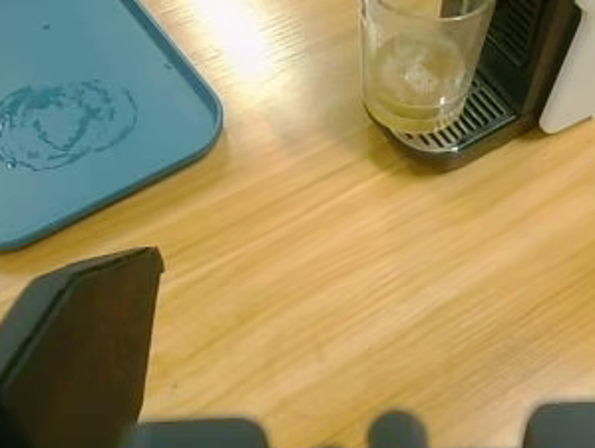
How far back from the lens is the drip grate at (x=472, y=126)? Answer in meters. Number only.

0.362

Say the depth of the coffee at (x=418, y=98). Answer in meters. Number only.

0.338

How far does the point at (x=528, y=249) lie from the point of view of this shot? Answer in meters. Number only.

0.339

Camera-to-point at (x=172, y=160) range? Answer in meters. Number only.

0.384

What distance is the point at (x=462, y=333) from the camera at? Answer in meters. Number only.

0.314

How far off is the point at (x=303, y=251) from whoever took this picture? Answer in meters. Number only.

0.348

Which one is closer up, the point at (x=146, y=154) or the point at (x=414, y=267)?

point at (x=414, y=267)

